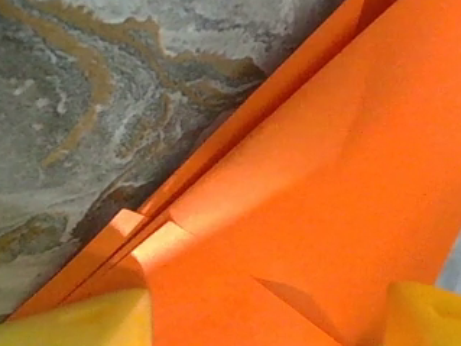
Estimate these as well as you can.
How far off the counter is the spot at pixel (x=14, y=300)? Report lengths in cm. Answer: approx. 0.0 cm
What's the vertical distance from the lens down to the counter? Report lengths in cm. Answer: approx. 5.4 cm
